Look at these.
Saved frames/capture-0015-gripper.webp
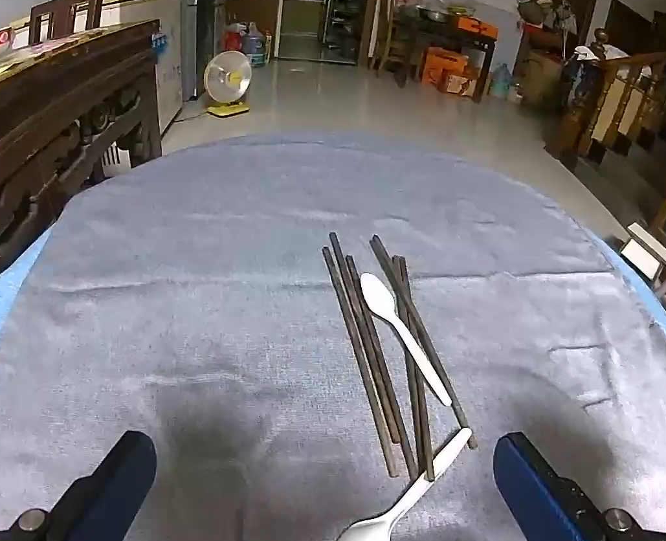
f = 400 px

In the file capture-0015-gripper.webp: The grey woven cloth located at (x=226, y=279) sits 43.2 cm from the camera.
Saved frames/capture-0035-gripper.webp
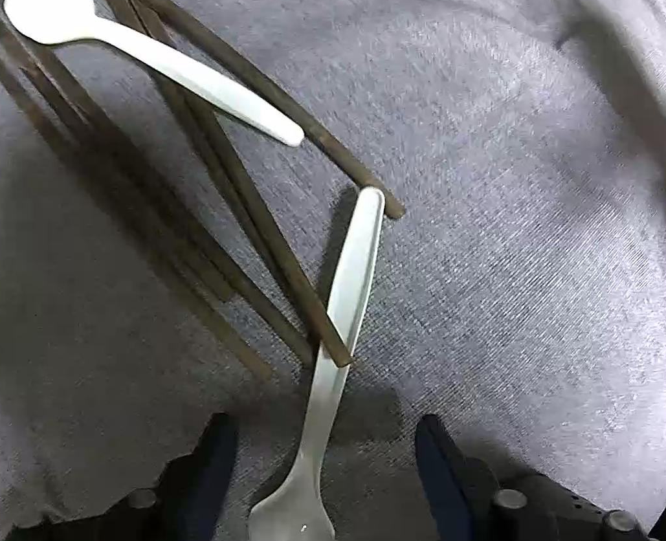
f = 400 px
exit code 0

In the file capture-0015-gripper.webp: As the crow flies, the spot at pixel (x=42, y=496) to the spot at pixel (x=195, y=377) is 17.9 cm.
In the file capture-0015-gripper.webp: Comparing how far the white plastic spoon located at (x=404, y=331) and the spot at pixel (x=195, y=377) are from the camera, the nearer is the spot at pixel (x=195, y=377).
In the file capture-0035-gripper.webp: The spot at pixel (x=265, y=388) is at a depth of 15.1 cm.
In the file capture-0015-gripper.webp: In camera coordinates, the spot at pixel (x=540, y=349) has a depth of 41.2 cm.
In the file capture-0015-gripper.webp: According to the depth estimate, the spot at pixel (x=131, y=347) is 34.5 cm from the camera.
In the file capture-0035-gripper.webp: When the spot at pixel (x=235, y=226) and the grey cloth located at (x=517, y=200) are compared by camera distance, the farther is the grey cloth located at (x=517, y=200).
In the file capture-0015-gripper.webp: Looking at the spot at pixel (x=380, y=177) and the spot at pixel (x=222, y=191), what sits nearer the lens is the spot at pixel (x=222, y=191).
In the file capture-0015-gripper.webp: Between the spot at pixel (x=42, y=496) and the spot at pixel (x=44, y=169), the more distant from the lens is the spot at pixel (x=44, y=169).
